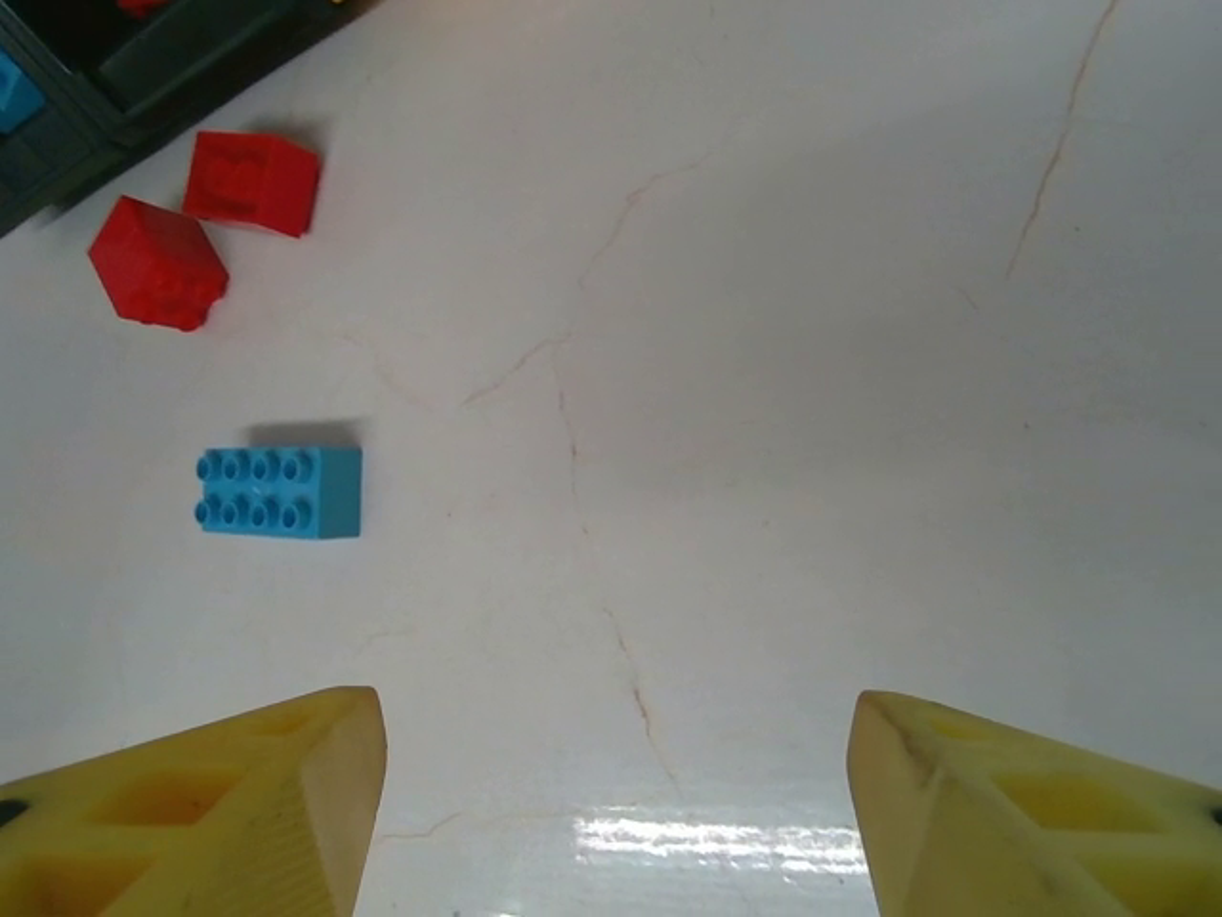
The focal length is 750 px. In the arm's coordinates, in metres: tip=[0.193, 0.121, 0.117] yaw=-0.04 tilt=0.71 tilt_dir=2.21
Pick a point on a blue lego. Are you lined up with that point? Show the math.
Blue lego: pixel (291, 491)
Where the gripper would land if lowered straight down: (818, 618)
Offset right in the image ≈ -0.173 m
Offset up in the image ≈ 0.031 m
Image right, in the arm's axes = (cos(yaw), sin(yaw)) = (cos(-0.04), sin(-0.04)) = (0.999, -0.040)
Image up, in the arm's axes = (-sin(yaw), cos(yaw)) = (0.040, 0.999)
Move = offset right * image right + offset up * image up = -0.173 * (0.999, -0.040) + 0.031 * (0.040, 0.999) = (-0.172, 0.038) m
New position = tip + move = (0.193, 0.121) + (-0.172, 0.038) = (0.021, 0.159) m
Length of the move = sqrt((-0.172)^2 + 0.038^2) = 0.176 m
Lined up (within 0.02 m)? 0.176 >= 0.02, so no
